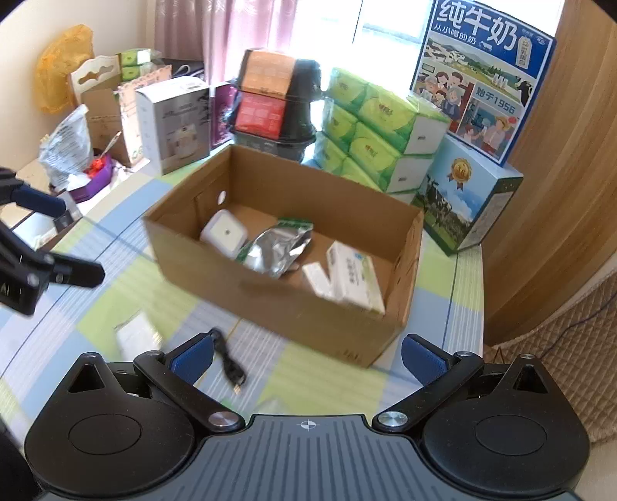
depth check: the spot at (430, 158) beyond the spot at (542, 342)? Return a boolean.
False

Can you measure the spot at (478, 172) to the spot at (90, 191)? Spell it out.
One hundred twenty-three centimetres.

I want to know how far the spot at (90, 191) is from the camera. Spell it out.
Eighty-six centimetres.

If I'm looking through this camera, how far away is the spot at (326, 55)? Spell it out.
One hundred twenty-five centimetres.

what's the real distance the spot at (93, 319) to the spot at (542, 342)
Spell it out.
One hundred nine centimetres.

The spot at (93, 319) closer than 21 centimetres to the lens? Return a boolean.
False

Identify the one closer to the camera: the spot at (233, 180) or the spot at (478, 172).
The spot at (478, 172).

